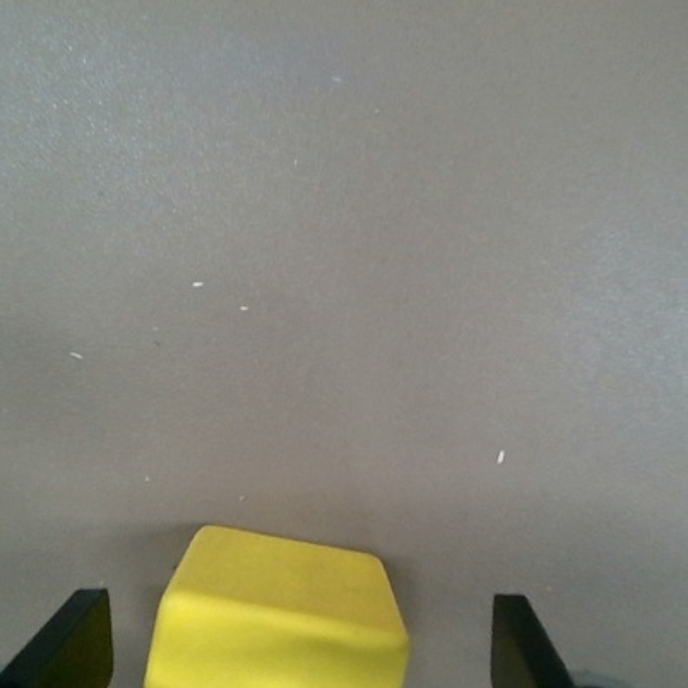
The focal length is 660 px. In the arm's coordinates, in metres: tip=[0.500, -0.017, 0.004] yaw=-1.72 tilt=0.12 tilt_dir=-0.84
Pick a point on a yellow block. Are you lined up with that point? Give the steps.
Yellow block: at (276, 666)
Going straight down, the gripper lands at: (308, 611)
Offset right in the picture ~ -0.007 m
Offset up in the picture ~ 0.005 m (as if seen from straight overhead; perspective puts the point's pixel below the landing spot)
Picture right, in the arm's axes = (cos(yaw), sin(yaw)) = (cos(-1.72), sin(-1.72)) = (-0.149, -0.989)
Picture up, in the arm's axes = (-sin(yaw), cos(yaw)) = (0.989, -0.149)
Move = offset right * picture right + offset up * picture up = -0.007 * (-0.149, -0.989) + 0.005 * (0.989, -0.149) = (0.006, 0.006) m
New position = tip + move = (0.500, -0.017) + (0.006, 0.006) = (0.506, -0.011) m
Length of the move = sqrt(0.006**2 + 0.006**2) = 0.008 m
Lined up (within 0.02 m)? 0.008 < 0.02, so yes
